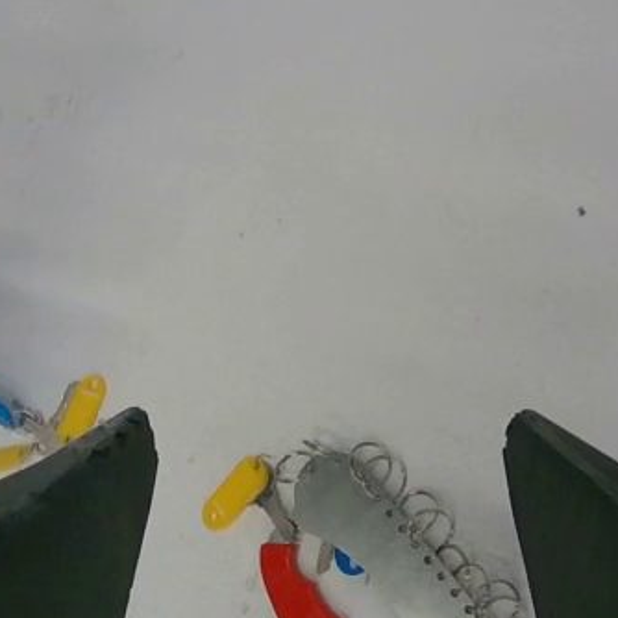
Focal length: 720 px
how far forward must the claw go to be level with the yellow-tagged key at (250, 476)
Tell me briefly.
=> About 11.6 cm along the axis.
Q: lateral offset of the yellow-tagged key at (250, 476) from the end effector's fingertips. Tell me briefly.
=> 4.7 cm left, more or less.
